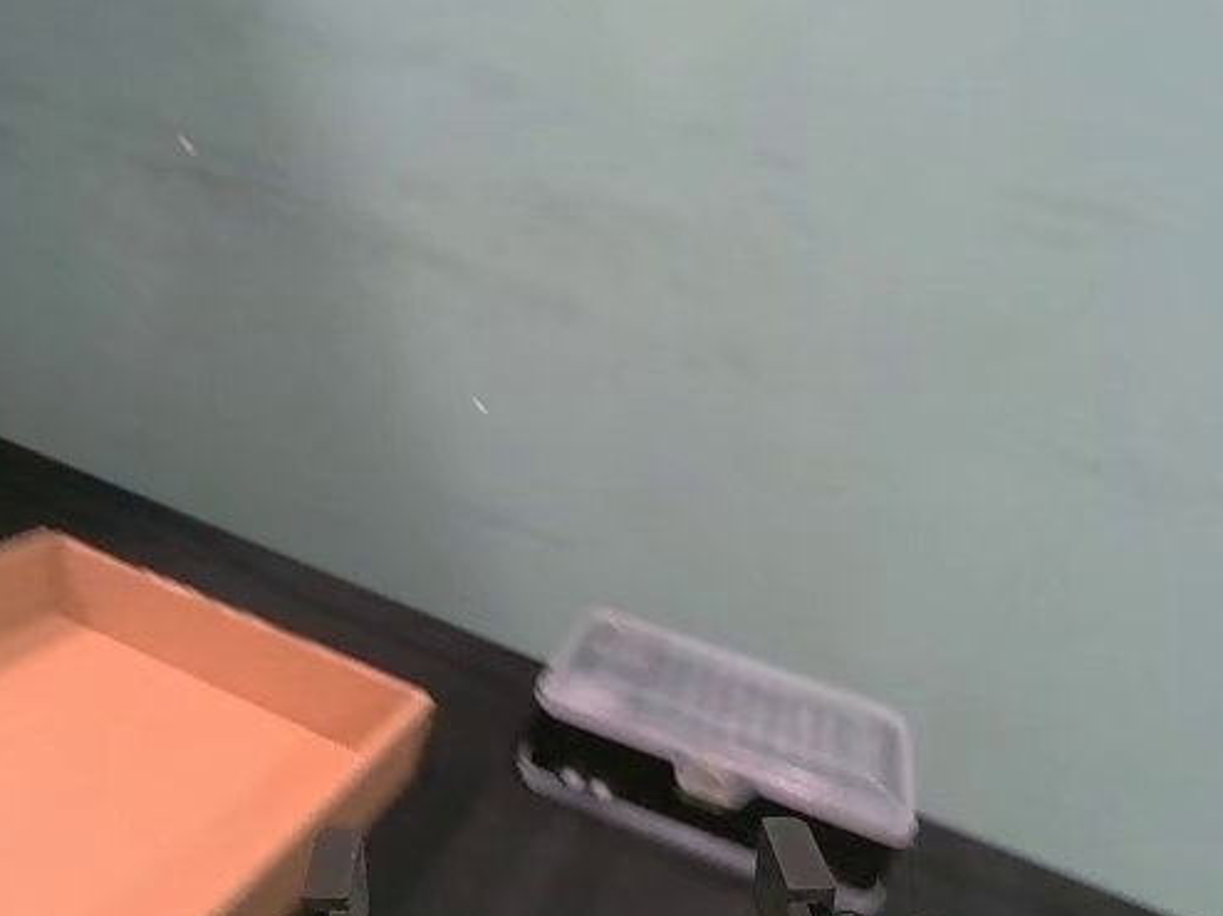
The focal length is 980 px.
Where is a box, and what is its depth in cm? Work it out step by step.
Location: (664, 734)
Endpoints: (537, 690), (914, 826)
Size in the image = sqrt((914 - 537)^2 + (826 - 690)^2) = 401 px
True size ≈ 15.5 cm
Distance from the camera = focal length * true size / size in the image = 980 * 15.5 / 401 = 37.9 cm
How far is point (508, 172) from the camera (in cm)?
72.5
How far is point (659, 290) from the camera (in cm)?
70.5
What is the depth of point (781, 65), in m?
0.63
